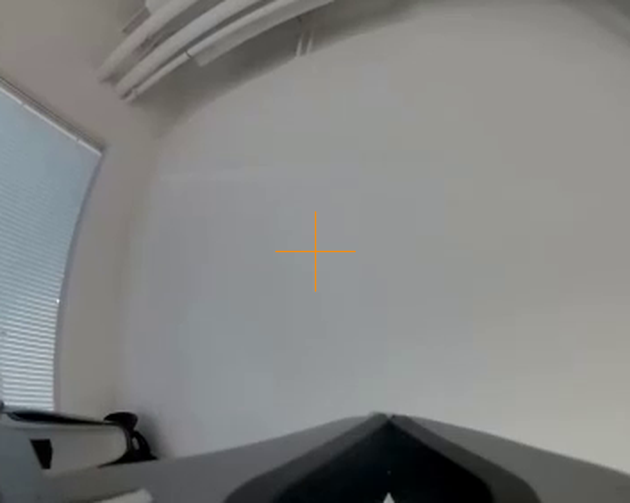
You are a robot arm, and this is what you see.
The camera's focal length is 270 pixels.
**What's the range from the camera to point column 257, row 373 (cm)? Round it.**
74 centimetres

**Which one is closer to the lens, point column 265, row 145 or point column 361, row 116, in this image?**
point column 361, row 116

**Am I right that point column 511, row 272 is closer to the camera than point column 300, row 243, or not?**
yep

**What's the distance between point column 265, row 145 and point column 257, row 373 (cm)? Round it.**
82 centimetres

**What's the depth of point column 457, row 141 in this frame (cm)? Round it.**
68 centimetres

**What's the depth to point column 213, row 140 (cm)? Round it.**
129 centimetres

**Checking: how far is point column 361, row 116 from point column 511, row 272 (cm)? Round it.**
70 centimetres

